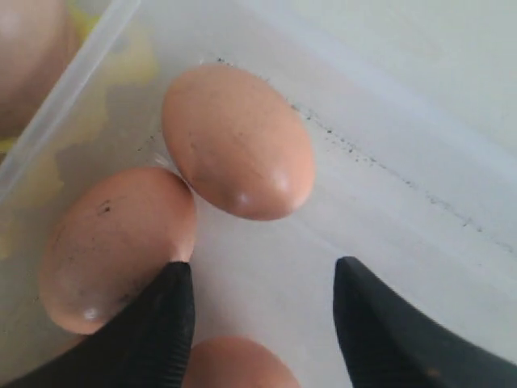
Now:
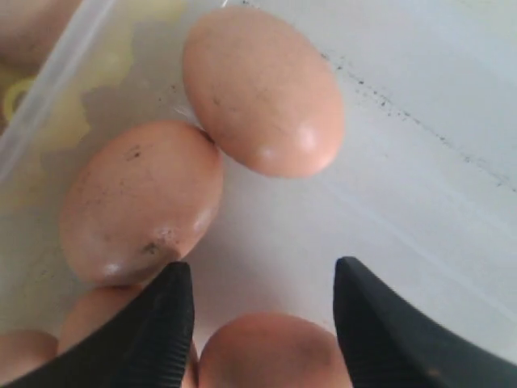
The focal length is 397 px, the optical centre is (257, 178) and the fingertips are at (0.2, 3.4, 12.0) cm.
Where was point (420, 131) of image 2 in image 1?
[386, 175]
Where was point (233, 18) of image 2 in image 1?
[210, 73]
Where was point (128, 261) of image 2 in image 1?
[105, 310]
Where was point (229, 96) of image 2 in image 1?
[207, 141]
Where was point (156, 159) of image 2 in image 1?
[136, 204]
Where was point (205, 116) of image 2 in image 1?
[182, 161]
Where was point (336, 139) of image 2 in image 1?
[309, 182]
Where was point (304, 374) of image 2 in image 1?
out of view
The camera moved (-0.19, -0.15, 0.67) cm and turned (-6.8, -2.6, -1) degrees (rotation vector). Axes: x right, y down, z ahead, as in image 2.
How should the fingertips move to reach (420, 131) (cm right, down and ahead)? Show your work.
Same point in image 1: (386, 175)
Lens distortion: small
Corrected for the turn = (386, 175) rotated by (6.8, 2.6, 1) degrees = (408, 130)
Shift in x = 408 - 420 = -12 px
Pixels from centre = 408 - 257 = 151 px
Depth = (focal length · move right - pixels from centre · move ahead) / shift = (397 · (-0.19) - 151 · 0.67) / (-12) = (-75.43 - 101.17) / (-12) = -176.6 / (-12) = 14.7 cm
Right of the camera = (x - centre x) · depth / focal length = (420 - 257) · 14.7 / 397 = 6.0 cm
Down from the camera = (y - centre y) · depth / focal length = (131 - 178) · 14.7 / 397 = -1.7 cm
Offset = (right, down, depth) - fingertips = (6.0, -1.7, 14.7) - (0.2, 3.4, 12.0) = (5.8, -5.1, 2.7) cm
Would closing now pinch that exact spot? no
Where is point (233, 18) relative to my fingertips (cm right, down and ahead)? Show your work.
Same point in image 1: (210, 73)
Lens distortion: small
Corrected for the turn = (210, 73) rotated by (6.8, 2.6, 1) degrees = (229, 21)
Shift in x = 229 - 233 = -4 px, too small to triangulate
Depth by eye ≈ 11.1 cm
Right of the camera = (x - centre x) · depth / focal length = (233 - 257) · 11.1 / 397 = -0.7 cm
Down from the camera = (y - centre y) · depth / focal length = (18 - 178) · 11.1 / 397 = -4.5 cm
Offset = (right, down, depth) - fingertips = (-0.7, -4.5, 11.1) - (0.2, 3.4, 12.0) = (-0.9, -7.9, -0.9) cm
Would closing now pinch that exact spot? no
